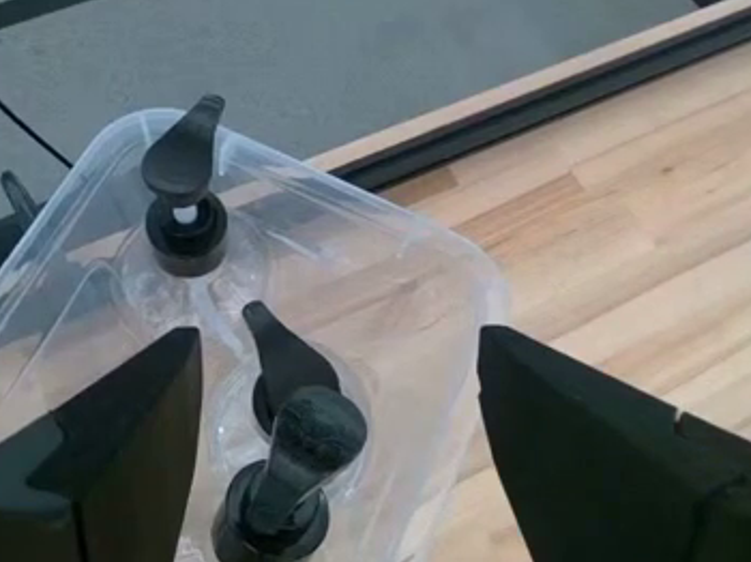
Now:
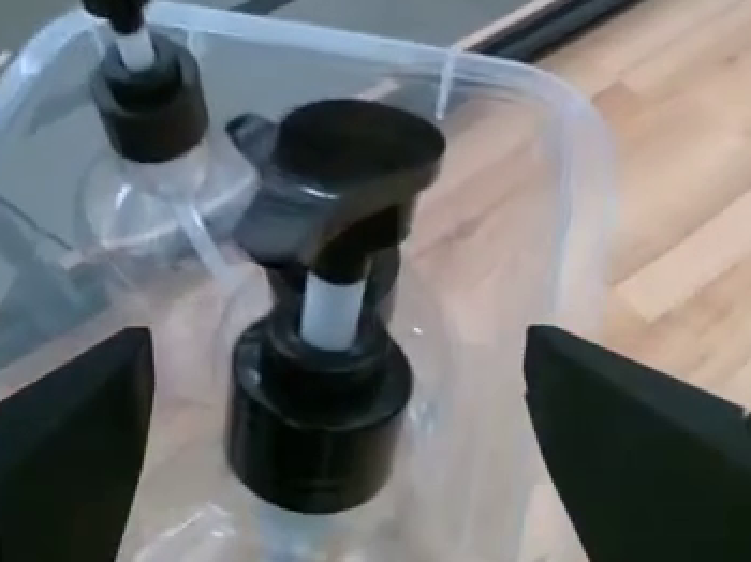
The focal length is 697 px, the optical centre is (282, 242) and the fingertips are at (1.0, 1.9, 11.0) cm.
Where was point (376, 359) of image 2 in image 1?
[306, 521]
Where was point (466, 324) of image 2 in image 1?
[399, 367]
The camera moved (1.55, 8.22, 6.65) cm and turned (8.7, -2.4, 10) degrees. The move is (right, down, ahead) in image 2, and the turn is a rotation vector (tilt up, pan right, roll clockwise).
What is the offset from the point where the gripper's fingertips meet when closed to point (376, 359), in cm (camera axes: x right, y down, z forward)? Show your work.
Same point in image 1: (306, 521)
Lens distortion: small
Without the rotation = (306, 521) rotated by (-8.7, 2.4, -10) degrees = (400, 642)
Shift in y = 642 - 359 = 283 px
Pixels from centre = 642 - 242 = 400 px
Depth = (focal length · move down - pixels from centre · move ahead) / shift = (697 · 8.22 - 400 · 6.65) / 283 = (5729.34 - 2660) / 283 = 3069.34 / 283 = 10.8 cm
Right of the camera = (x - centre x) · depth / focal length = (376 - 282) · 10.8 / 697 = 1.5 cm
Down from the camera = (y - centre y) · depth / focal length = (359 - 242) · 10.8 / 697 = 1.8 cm
Offset = (right, down, depth) - fingertips = (1.5, 1.8, 10.8) - (1.0, 1.9, 11.0) = (0.5, -0.1, -0.2) cm
Between the fingers? yes
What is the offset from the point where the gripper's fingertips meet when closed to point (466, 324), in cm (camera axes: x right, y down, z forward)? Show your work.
Same point in image 1: (399, 367)
Lens distortion: small
Without the rotation = (399, 367) rotated by (-8.7, 2.4, -10) degrees = (465, 455)
Shift in y = 455 - 324 = 131 px
Pixels from centre = 455 - 242 = 213 px
Depth = (focal length · move down - pixels from centre · move ahead) / shift = (697 · 8.22 - 213 · 6.65) / 131 = (5729.34 - 1416.45) / 131 = 4312.89 / 131 = 32.9 cm
Right of the camera = (x - centre x) · depth / focal length = (466 - 282) · 32.9 / 697 = 8.7 cm
Down from the camera = (y - centre y) · depth / focal length = (324 - 242) · 32.9 / 697 = 3.9 cm
Offset = (right, down, depth) - fingertips = (8.7, 3.9, 32.9) - (1.0, 1.9, 11.0) = (7.7, 2.0, 21.9) cm
Between the fingers? no
